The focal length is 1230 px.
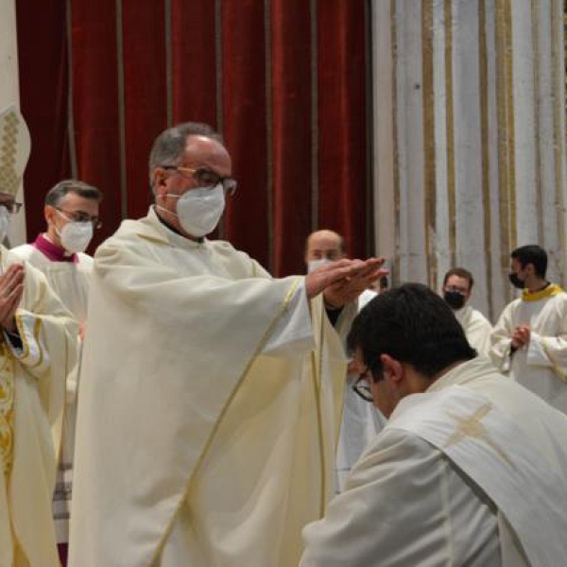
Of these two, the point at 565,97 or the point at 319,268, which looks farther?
the point at 565,97

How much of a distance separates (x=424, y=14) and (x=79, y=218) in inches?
127

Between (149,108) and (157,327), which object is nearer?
(157,327)

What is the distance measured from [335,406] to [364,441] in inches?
78.0

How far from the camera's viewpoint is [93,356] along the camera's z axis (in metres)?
3.79

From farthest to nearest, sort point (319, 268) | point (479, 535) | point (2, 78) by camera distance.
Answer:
point (2, 78)
point (319, 268)
point (479, 535)

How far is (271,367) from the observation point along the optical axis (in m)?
3.79

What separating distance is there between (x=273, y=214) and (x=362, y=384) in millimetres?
4211

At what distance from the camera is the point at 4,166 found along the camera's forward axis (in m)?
4.92

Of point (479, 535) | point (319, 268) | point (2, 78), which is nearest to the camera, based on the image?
point (479, 535)

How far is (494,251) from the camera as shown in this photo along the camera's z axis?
809cm

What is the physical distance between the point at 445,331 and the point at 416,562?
468 millimetres

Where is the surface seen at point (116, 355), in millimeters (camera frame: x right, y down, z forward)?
(-504, 218, 3721)

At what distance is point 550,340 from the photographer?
24.1 ft

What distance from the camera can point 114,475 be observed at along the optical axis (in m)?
3.67

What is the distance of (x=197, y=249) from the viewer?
4.00 m

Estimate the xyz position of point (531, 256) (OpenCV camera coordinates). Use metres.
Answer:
(1.50, -0.16, 7.47)

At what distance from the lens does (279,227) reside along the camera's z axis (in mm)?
8141

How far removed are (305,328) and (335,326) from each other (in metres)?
0.37

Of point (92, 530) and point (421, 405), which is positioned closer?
point (421, 405)

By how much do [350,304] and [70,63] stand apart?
14.9 ft

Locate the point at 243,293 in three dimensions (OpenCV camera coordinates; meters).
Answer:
(-0.12, 0.03, 3.60)

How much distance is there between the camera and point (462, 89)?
804cm
